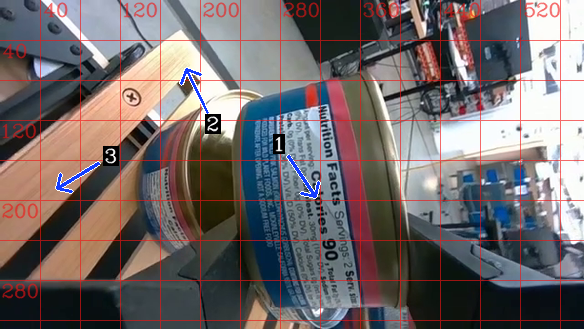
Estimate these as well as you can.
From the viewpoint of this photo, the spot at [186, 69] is 0.17 meters away.
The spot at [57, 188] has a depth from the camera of 0.11 meters.
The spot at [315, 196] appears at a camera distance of 0.08 meters.
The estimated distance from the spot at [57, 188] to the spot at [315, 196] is 0.10 meters.
